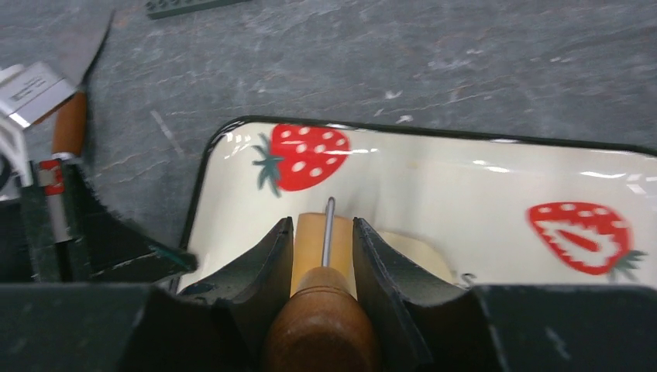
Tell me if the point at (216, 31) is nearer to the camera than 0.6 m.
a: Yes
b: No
a
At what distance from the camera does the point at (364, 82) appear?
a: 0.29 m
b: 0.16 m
a
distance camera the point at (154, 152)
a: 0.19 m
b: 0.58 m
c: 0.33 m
c
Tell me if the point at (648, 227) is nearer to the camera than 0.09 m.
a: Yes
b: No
b
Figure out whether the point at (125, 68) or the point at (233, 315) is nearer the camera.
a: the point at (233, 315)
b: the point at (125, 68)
a
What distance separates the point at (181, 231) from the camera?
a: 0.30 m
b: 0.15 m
a
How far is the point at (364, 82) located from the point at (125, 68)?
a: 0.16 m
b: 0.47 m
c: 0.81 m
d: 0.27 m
d
